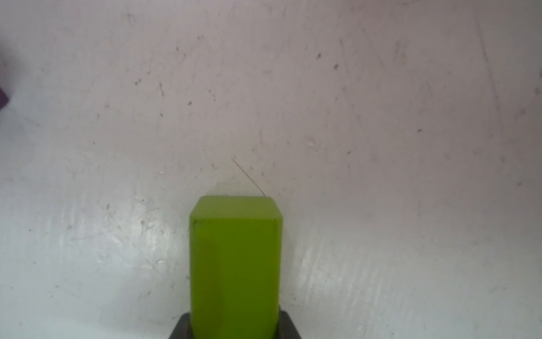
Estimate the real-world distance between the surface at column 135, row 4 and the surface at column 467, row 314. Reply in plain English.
Measured in 3D, the distance from the surface at column 135, row 4 to the surface at column 467, row 314 is 18.9 cm.

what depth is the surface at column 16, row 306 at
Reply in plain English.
From where the picture was taken, the surface at column 16, row 306 is about 9.9 cm away.

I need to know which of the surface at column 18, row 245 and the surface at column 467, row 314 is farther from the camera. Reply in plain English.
Depth comparison of the surface at column 18, row 245 and the surface at column 467, row 314: the farther is the surface at column 467, row 314.

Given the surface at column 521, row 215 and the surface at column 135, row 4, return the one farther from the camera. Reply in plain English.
Out of the surface at column 521, row 215 and the surface at column 135, row 4, the one further from the camera is the surface at column 521, row 215.

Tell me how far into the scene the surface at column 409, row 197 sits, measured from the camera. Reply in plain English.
Looking through the camera, the surface at column 409, row 197 is about 11.7 cm away.

